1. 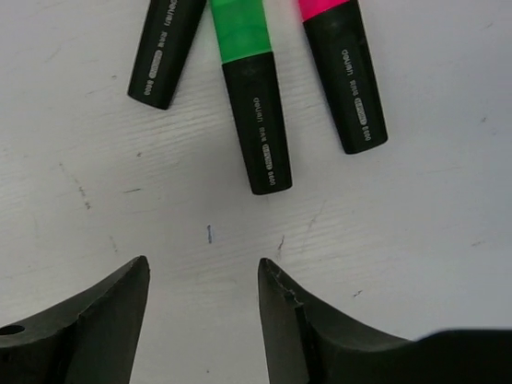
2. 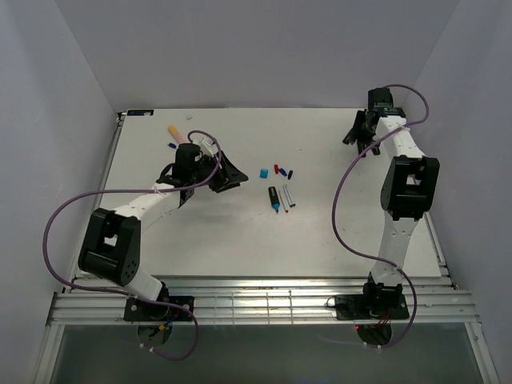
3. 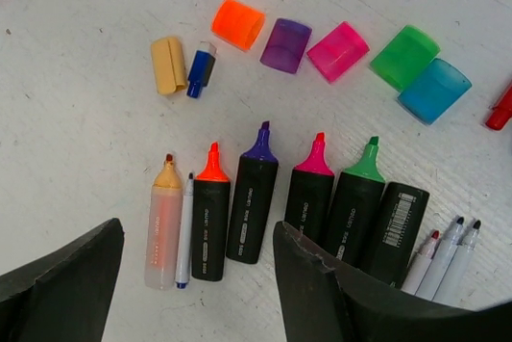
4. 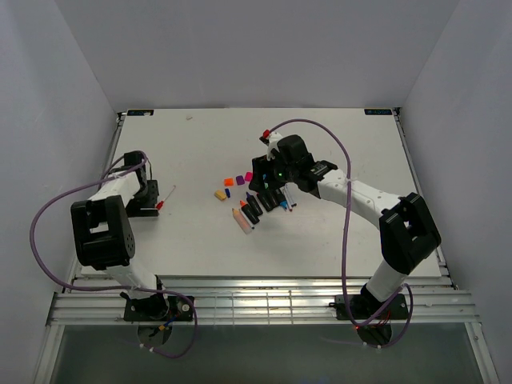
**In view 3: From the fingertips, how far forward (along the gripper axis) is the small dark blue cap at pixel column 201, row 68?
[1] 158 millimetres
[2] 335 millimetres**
[1]

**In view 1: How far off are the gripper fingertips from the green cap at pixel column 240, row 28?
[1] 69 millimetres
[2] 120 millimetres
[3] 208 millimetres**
[2]

